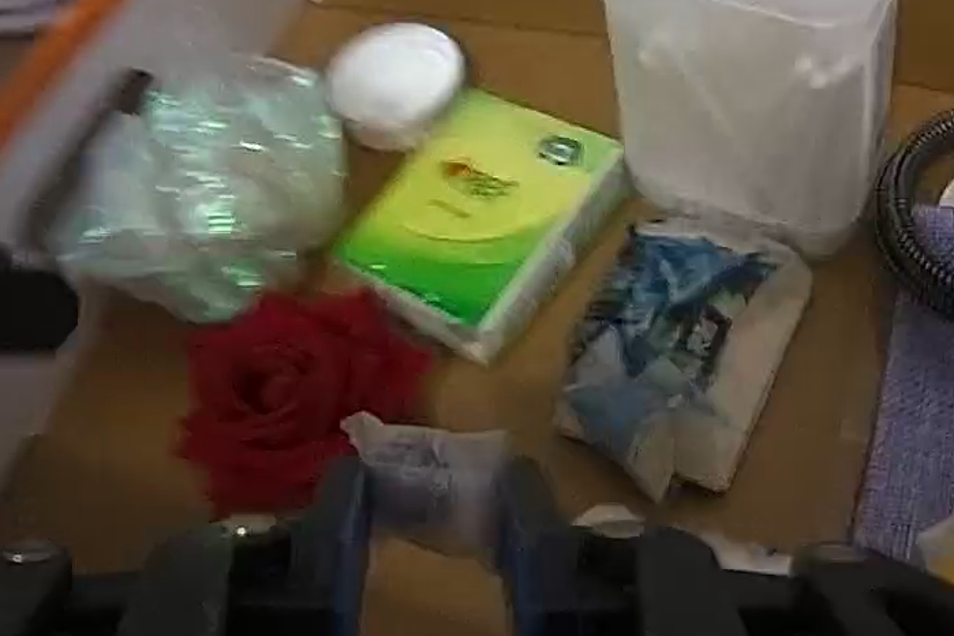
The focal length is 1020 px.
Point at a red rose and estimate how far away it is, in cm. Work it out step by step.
Pixel: (292, 386)
Opposite edges: (180, 456), (403, 329)
Apparent size = √((403 - 180)² + (456 - 329)²) = 257 px
True size ≈ 6.0 cm
Depth = focal length · true size / apparent size = 1020 · 6.0 / 257 = 23.8 cm
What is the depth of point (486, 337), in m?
0.24
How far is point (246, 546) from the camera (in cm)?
9.8
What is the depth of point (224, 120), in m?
0.25
